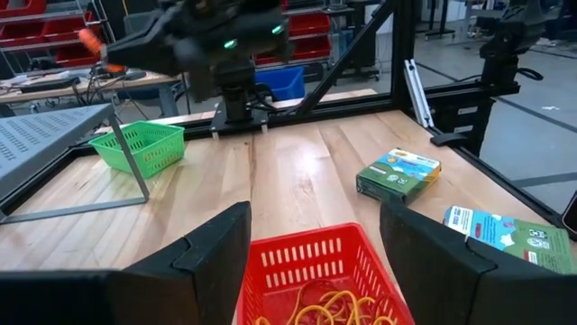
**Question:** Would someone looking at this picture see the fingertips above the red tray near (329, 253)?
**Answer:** Yes.

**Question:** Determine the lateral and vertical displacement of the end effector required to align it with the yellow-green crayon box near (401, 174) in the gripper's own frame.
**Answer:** It's 14 cm right and 9 cm down in the gripper's frame.

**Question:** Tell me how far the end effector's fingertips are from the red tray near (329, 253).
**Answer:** It measures 18 cm.

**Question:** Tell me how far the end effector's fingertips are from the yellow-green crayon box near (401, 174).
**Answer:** It measures 31 cm.

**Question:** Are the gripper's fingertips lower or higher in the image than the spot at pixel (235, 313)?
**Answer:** In the image, the gripper's fingertips appear higher than the spot at pixel (235, 313).

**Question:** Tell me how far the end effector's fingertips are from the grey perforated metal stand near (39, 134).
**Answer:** It measures 33 cm.

